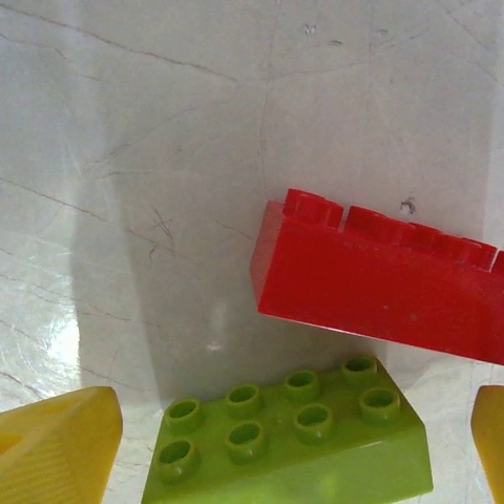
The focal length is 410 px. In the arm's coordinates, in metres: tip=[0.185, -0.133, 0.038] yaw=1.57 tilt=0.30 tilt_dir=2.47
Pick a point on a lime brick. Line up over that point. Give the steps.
Lime brick: at (293, 442)
Where the gripper would land: (286, 382)
Error right in the picture ≈ -0.001 m
Error up in the picture ≈ -0.008 m
Picture right, in the arm's axes = (cos(yaw), sin(yaw)) = (cos(1.57), sin(1.57)) = (0.001, 1.000)
Picture up, in the arm's axes = (-sin(yaw), cos(yaw)) = (-1.000, 0.001)
Move = error right × picture right + error up × picture up = -0.001 × (0.001, 1.000) + (-0.008) × (-1.000, 0.001) = (0.008, -0.001) m
Target = tip + move = (0.185, -0.133) + (0.008, -0.001) = (0.193, -0.134) m
Length of the move = √(0.008² + (-0.001)²) = 0.008 m
Already lined up (within 0.02 m)? 0.008 < 0.02, so yes
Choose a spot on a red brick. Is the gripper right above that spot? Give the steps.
Red brick: at (403, 285)
Where the gripper would land: (286, 382)
Error right in the picture ≈ 0.020 m
Error up in the picture ≈ 0.031 m
Picture right, in the arm's axes = (cos(yaw), sin(yaw)) = (cos(1.57), sin(1.57)) = (0.001, 1.000)
Picture up, in the arm's axes = (-sin(yaw), cos(yaw)) = (-1.000, 0.001)
Move = error right × picture right + error up × picture up = 0.020 × (0.001, 1.000) + 0.031 × (-1.000, 0.001) = (-0.031, 0.020) m
Target = tip + move = (0.185, -0.133) + (-0.031, 0.020) = (0.154, -0.113) m
Length of the move = √((-0.031)² + 0.020²) = 0.037 m
Lined up (within 0.02 m)? 0.037 ≥ 0.02, so no
